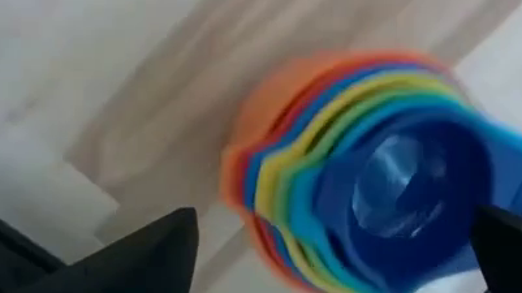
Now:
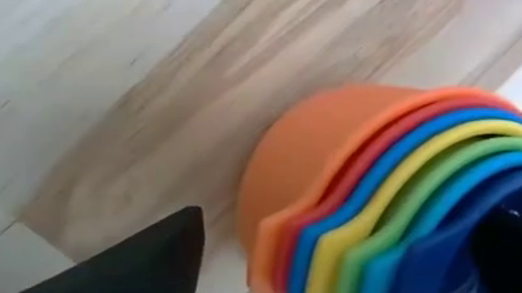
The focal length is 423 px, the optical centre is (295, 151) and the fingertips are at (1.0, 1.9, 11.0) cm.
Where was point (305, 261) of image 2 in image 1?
[253, 177]
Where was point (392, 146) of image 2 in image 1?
[321, 93]
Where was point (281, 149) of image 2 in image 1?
[258, 106]
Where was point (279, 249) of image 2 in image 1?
[236, 170]
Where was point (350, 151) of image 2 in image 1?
[292, 98]
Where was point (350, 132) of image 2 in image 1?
[294, 85]
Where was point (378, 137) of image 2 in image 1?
[312, 87]
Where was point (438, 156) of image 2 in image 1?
[354, 100]
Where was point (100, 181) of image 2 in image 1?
[124, 133]
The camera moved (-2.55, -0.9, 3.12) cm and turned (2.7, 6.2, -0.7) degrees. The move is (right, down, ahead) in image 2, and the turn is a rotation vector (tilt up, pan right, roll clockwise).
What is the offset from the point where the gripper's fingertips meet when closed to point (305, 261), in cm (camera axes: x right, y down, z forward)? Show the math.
In image 1: (253, 177)
Lens distortion: small
Without the rotation = (253, 177) rotated by (-2.7, -6.2, 0.7) degrees = (205, 197)
Shift in x = 205 - 305 = -100 px
Pixels from centre = 205 - 295 = -90 px
Depth = (focal length * move right - pixels from centre * move ahead) / shift = (423 * (-2.55) - (-90) * 3.12) / (-100) = (-1078.65 - (-280.8)) / (-100) = -797.85 / (-100) = 8.0 cm
Right of the camera = (x - centre x) * depth / focal length = (305 - 295) * 8.0 / 423 = 0.2 cm
Down from the camera = (y - centre y) * depth / focal length = (261 - 151) * 8.0 / 423 = 2.1 cm
From the fingertips = (right, down, depth) - fingertips = (0.2, 2.1, 8.0) - (1.0, 1.9, 11.0) = (-0.8, 0.2, -3.0) cm
Between the fingers? maybe
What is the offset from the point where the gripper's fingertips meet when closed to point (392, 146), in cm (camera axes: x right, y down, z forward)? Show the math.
In image 1: (321, 93)
Lens distortion: small
Without the rotation = (321, 93) rotated by (-2.7, -6.2, 0.7) degrees = (276, 113)
Shift in x = 276 - 392 = -116 px
Pixels from centre = 276 - 295 = -19 px
Depth = (focal length * move right - pixels from centre * move ahead) / shift = (423 * (-2.55) - (-19) * 3.12) / (-116) = (-1078.65 - (-59.28)) / (-116) = -1019.37 / (-116) = 8.8 cm
Right of the camera = (x - centre x) * depth / focal length = (392 - 295) * 8.8 / 423 = 2.0 cm
Down from the camera = (y - centre y) * depth / focal length = (146 - 151) * 8.8 / 423 = -0.1 cm
From the fingertips = (right, down, depth) - fingertips = (2.0, -0.1, 8.8) - (1.0, 1.9, 11.0) = (1.0, -2.0, -2.2) cm
Between the fingers? no
